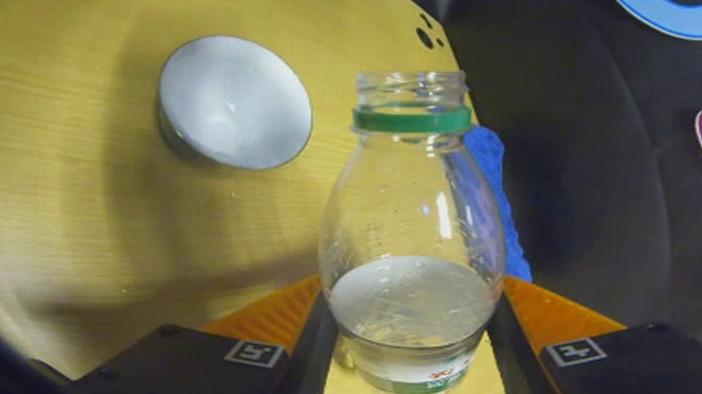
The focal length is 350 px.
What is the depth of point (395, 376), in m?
0.110
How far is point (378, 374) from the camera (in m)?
0.113
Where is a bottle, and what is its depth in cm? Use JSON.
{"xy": [411, 234], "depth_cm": 9.4}
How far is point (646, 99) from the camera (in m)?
0.435
